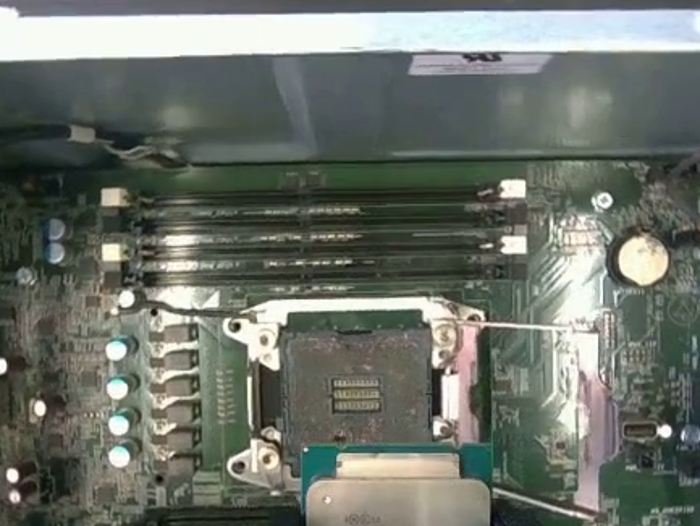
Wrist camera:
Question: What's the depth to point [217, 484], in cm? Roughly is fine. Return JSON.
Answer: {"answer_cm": 25}

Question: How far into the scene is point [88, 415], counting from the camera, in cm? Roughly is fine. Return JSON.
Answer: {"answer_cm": 25}

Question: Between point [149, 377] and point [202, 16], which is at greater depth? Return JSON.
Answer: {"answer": "point [149, 377]"}

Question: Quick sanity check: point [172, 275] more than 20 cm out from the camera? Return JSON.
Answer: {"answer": true}

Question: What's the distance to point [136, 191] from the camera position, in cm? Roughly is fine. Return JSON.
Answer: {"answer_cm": 25}

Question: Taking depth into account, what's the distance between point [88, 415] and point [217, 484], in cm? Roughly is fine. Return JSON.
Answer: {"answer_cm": 6}

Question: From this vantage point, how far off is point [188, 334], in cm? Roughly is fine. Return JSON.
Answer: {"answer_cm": 25}

